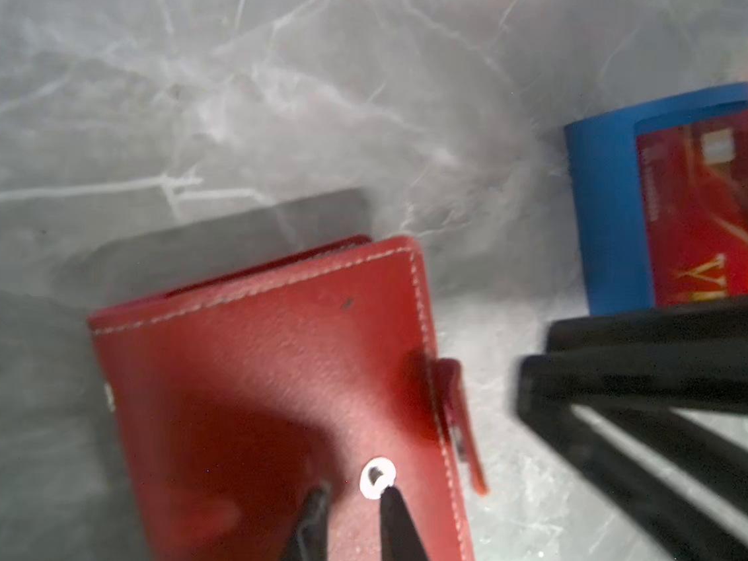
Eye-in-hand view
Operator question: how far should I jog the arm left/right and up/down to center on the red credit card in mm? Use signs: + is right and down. [+131, -42]
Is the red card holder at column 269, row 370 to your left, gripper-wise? Yes.
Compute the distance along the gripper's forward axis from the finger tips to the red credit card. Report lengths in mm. 92
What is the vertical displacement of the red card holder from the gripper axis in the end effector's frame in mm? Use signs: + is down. -24
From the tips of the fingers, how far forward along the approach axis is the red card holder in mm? 13
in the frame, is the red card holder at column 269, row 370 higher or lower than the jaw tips Higher.
